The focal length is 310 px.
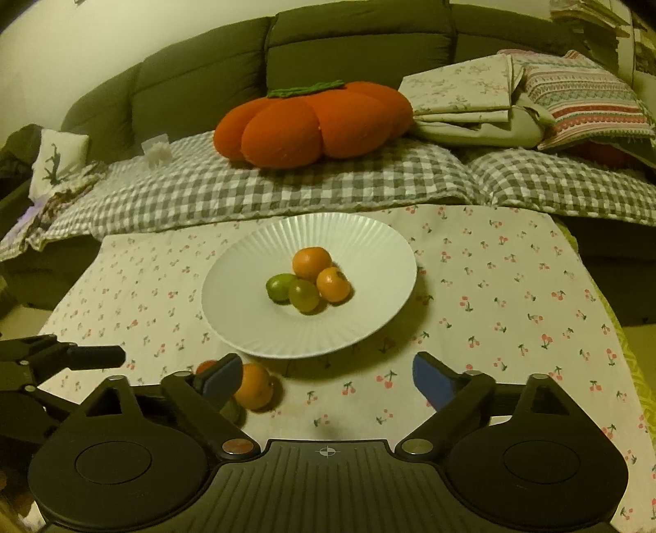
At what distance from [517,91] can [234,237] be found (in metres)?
0.626

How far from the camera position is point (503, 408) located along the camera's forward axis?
7.3 cm

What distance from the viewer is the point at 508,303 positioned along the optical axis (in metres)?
0.268

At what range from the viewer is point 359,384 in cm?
23.3

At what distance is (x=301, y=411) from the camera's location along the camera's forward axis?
222 millimetres

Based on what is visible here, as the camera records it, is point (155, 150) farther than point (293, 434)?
Yes

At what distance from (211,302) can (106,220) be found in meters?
0.447

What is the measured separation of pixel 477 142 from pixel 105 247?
0.744 m

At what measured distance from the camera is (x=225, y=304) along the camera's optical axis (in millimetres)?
282

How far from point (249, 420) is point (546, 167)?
570 mm

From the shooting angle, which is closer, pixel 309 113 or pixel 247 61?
pixel 309 113

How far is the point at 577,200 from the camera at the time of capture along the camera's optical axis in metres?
0.362

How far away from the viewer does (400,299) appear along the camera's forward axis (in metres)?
0.245

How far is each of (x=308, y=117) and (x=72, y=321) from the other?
18.60 inches

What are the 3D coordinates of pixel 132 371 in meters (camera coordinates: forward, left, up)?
(0.269, 0.210, -0.093)

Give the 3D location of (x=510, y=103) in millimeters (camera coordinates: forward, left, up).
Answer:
(411, -329, 327)

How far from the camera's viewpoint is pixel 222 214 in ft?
1.504

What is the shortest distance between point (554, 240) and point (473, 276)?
14.2 cm

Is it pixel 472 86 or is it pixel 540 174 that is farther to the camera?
pixel 472 86

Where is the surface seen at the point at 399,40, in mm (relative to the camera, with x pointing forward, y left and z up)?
(654, -201, 698)

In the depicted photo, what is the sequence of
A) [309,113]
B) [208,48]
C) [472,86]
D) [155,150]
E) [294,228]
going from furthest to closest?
[208,48], [155,150], [472,86], [309,113], [294,228]

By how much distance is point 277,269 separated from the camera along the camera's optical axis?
13.46 inches

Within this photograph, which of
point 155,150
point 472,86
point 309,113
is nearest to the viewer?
point 309,113
